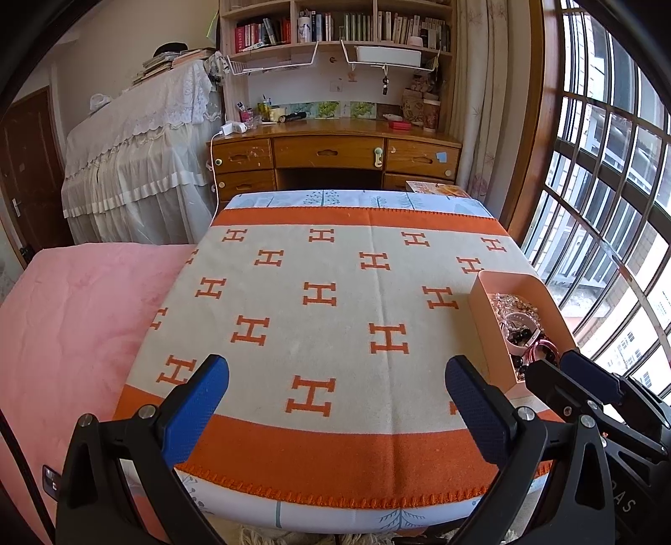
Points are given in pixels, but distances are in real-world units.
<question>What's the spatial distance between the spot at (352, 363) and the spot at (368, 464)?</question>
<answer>My estimate is 11.7 centimeters.</answer>
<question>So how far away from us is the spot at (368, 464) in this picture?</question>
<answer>19.9 centimeters or so.</answer>
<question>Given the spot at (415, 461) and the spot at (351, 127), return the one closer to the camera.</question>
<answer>It's the spot at (415, 461).</answer>
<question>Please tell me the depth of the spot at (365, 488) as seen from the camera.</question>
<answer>Approximately 18.1 centimeters.</answer>
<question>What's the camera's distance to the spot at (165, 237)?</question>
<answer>Estimated at 128.7 centimeters.</answer>
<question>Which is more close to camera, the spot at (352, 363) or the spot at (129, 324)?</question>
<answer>The spot at (352, 363) is in front.</answer>
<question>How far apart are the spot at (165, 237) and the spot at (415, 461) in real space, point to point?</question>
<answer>About 160.2 centimeters apart.</answer>
